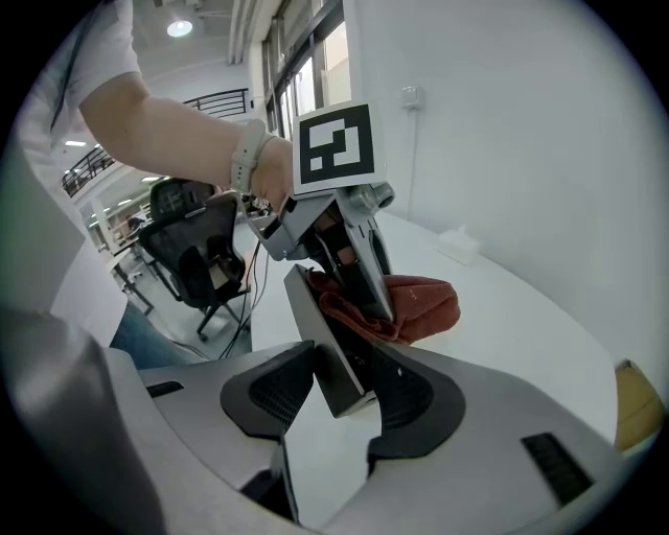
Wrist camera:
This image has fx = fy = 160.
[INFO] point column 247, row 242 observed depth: 208.2 centimetres
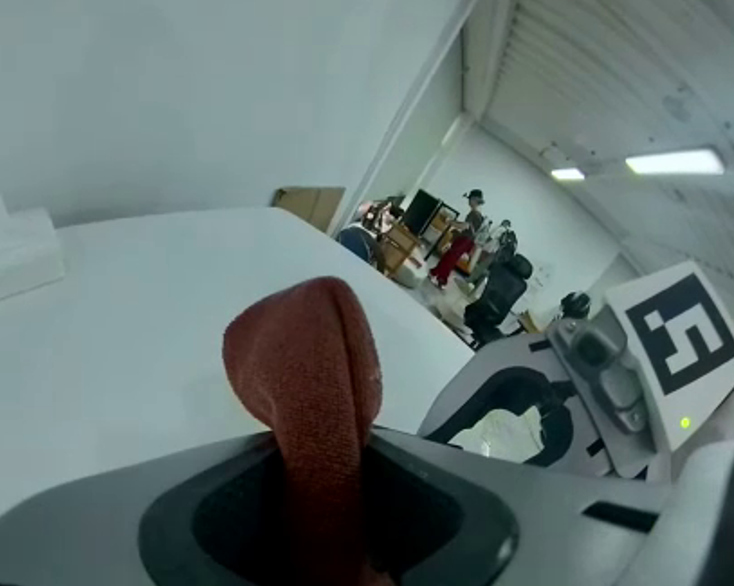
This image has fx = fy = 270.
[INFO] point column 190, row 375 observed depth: 21.2 centimetres
